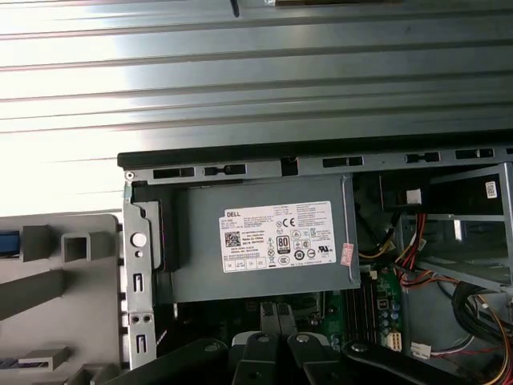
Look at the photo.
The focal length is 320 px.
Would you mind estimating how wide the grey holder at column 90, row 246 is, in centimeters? 2.8
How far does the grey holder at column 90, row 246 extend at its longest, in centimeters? 5.4
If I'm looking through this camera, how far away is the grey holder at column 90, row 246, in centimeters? 32.4
